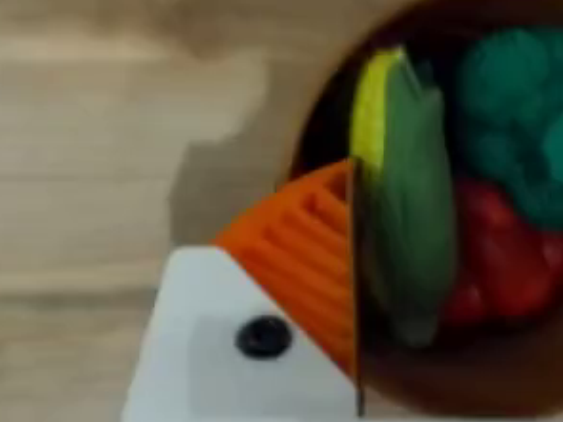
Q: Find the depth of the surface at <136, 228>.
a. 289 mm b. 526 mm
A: a. 289 mm
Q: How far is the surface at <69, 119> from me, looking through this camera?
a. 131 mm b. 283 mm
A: b. 283 mm
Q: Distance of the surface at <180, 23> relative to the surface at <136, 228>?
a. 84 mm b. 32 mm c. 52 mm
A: a. 84 mm
